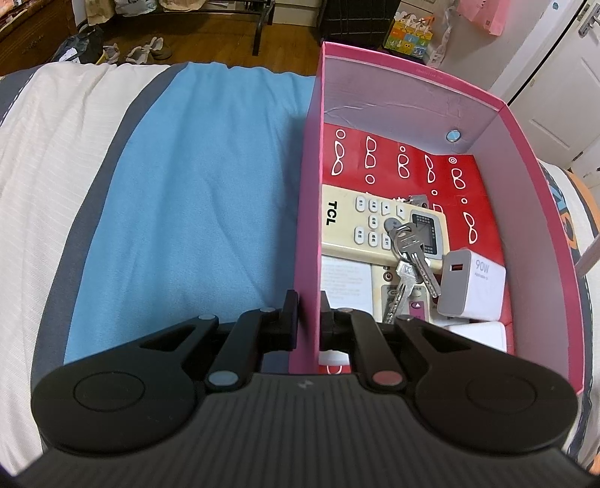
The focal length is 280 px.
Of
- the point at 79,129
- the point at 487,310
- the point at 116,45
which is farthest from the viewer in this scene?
the point at 116,45

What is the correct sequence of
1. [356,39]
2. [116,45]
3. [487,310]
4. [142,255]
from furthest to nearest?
[356,39], [116,45], [142,255], [487,310]

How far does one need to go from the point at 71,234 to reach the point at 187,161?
134mm

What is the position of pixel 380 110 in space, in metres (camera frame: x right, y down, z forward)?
(0.079, -0.128, 0.261)

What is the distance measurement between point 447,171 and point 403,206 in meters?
0.11

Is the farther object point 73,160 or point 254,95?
point 254,95

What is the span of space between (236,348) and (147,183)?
0.709 feet

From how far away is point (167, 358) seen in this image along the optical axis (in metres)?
0.06

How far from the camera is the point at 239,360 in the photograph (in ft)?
0.22

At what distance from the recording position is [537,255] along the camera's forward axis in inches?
7.21

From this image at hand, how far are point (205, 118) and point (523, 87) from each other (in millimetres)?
1432

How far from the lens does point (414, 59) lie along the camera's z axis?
1.35m

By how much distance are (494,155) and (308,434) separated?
0.32 metres

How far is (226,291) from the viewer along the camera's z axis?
20.7cm

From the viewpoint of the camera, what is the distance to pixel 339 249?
0.20 metres

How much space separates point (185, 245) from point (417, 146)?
0.27 m

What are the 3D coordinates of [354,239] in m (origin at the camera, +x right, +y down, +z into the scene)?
(0.038, 0.002, 0.205)

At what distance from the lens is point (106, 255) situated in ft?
0.64

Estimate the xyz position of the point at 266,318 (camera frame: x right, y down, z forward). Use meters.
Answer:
(-0.013, 0.030, 0.100)

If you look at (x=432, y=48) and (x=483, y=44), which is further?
(x=432, y=48)

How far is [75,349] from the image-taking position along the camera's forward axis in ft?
0.51

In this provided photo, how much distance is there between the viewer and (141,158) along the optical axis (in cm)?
24.0

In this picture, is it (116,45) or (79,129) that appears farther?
(116,45)
